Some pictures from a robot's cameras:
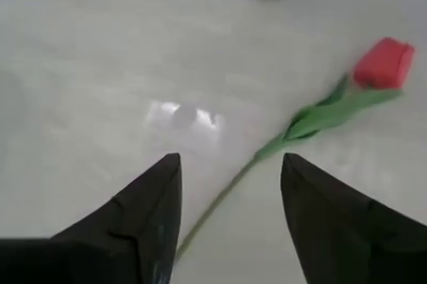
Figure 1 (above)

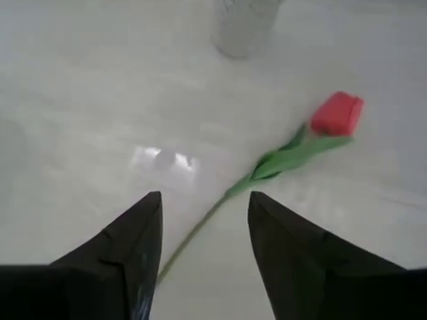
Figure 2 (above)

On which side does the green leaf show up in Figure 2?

Right

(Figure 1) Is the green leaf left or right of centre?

Right

